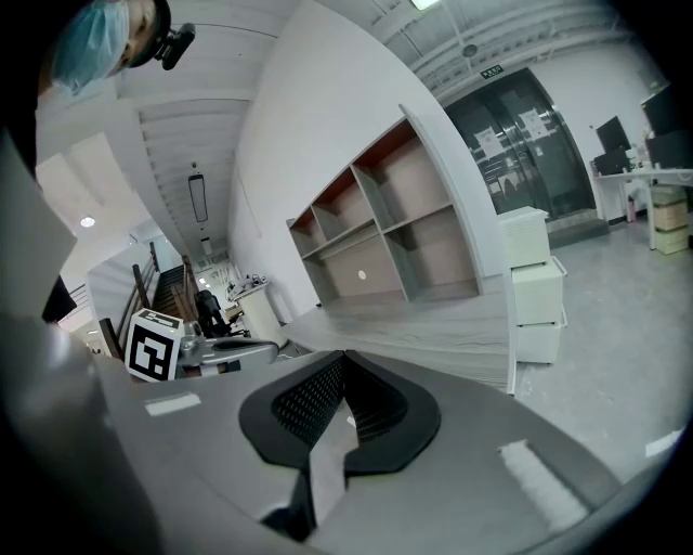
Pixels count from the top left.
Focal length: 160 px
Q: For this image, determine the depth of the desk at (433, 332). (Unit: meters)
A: 0.347 m
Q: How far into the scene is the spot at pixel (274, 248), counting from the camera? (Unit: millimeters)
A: 1577 mm
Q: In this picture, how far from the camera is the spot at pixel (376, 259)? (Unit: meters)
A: 0.765 m
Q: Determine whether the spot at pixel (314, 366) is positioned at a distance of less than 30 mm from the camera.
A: no
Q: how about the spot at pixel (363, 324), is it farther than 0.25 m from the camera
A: yes
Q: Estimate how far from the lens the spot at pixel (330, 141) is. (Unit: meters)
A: 0.680 m
